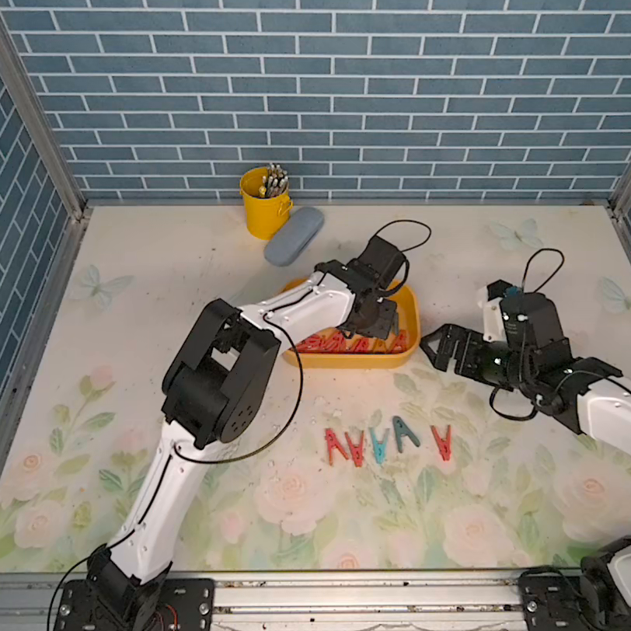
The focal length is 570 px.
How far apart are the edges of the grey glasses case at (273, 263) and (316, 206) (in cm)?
15.8
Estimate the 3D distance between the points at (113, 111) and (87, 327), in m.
0.410
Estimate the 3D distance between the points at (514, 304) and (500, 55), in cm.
50.8
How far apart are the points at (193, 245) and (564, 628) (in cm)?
87.8
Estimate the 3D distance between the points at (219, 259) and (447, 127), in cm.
51.7
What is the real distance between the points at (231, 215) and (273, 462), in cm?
53.4
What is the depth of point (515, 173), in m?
1.220
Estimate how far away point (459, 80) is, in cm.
104.0
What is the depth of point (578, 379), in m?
0.632
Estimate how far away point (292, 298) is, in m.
0.681
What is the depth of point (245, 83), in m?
1.046
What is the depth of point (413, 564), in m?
0.794
